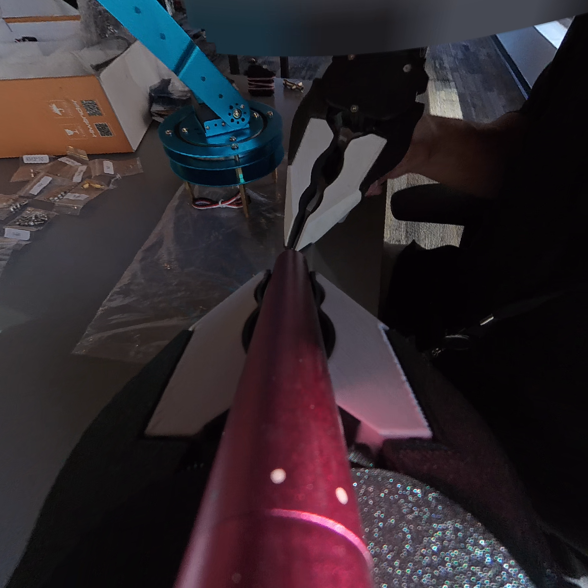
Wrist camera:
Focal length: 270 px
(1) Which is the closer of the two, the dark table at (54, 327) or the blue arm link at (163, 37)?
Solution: blue arm link
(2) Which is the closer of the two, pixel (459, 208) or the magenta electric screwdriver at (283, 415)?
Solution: magenta electric screwdriver at (283, 415)
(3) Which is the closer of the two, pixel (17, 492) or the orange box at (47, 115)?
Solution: pixel (17, 492)
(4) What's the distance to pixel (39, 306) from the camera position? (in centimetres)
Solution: 23.5
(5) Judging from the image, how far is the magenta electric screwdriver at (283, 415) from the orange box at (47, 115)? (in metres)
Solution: 0.485
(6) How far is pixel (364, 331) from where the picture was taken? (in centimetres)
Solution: 9.4
